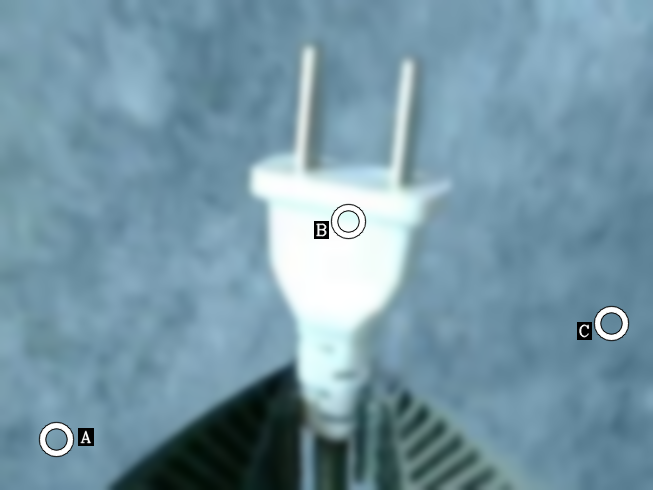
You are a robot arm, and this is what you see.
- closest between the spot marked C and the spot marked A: the spot marked C
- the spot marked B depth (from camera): 111 millimetres
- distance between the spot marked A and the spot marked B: 108 millimetres
